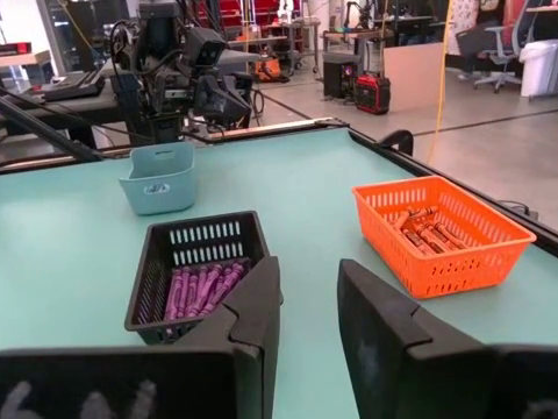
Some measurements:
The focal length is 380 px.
Operator check: the black bin located at (220, 238) left or right of TCP?
Answer: left
Camera view: the teal bin located at (158, 185) left or right of the gripper?
Answer: left
Looking at this photo, what's the depth of the black bin located at (220, 238)? In centimeters, please.
Answer: 40.4 cm
tcp to the teal bin located at (158, 185) along the approach axis, how far
In centimeters, please.
Answer: 40.0 cm
